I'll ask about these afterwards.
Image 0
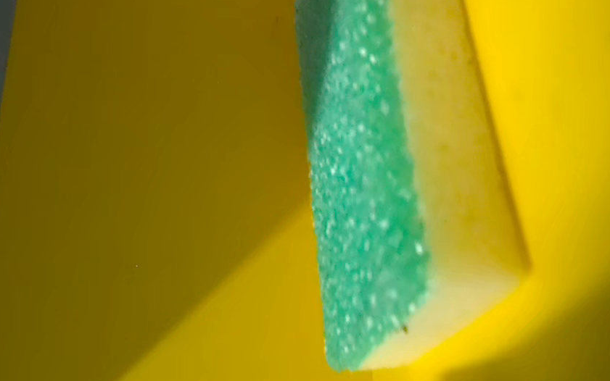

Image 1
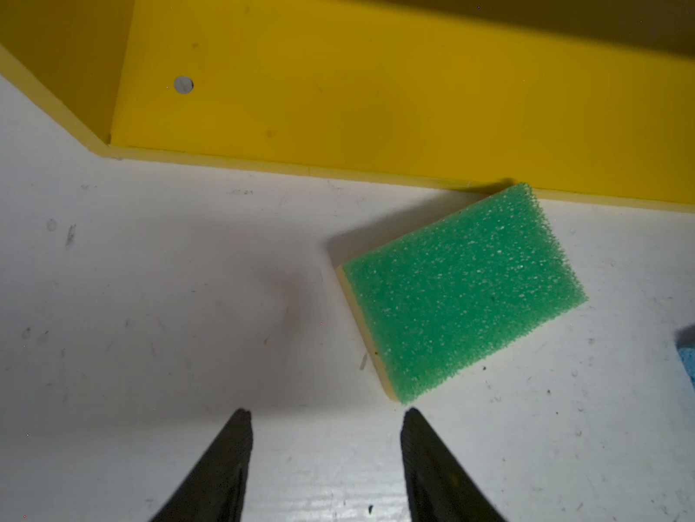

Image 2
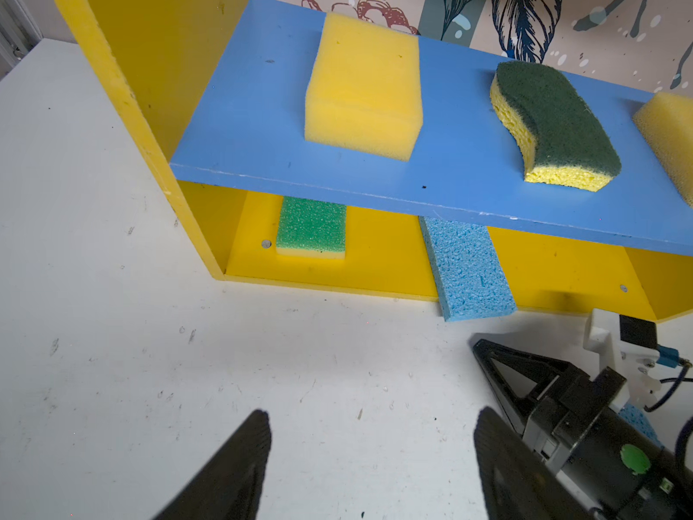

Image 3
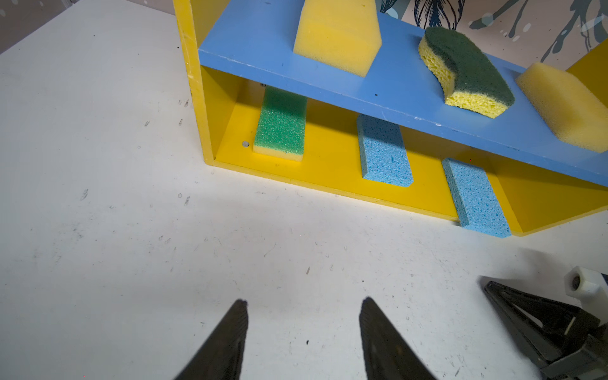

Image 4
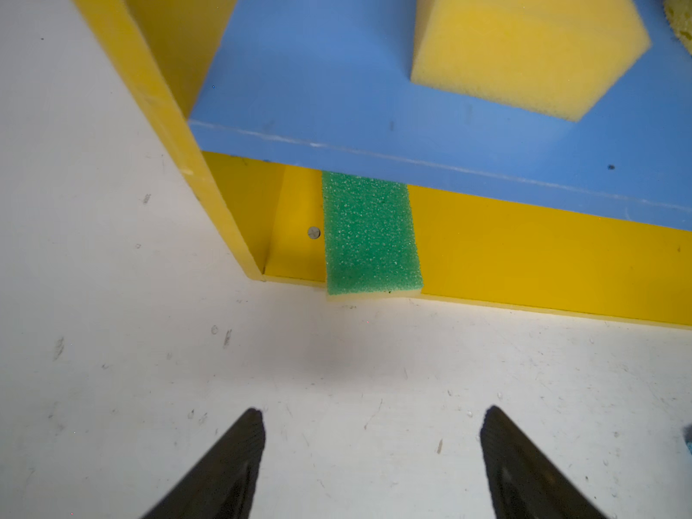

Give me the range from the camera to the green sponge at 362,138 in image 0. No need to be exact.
Approximately 9cm.
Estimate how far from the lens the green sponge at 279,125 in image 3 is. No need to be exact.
Approximately 30cm.
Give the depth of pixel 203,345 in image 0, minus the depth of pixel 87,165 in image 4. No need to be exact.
-8cm.
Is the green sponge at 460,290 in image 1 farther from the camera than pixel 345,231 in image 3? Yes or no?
No.
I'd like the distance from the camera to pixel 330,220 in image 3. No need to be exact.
Approximately 28cm.
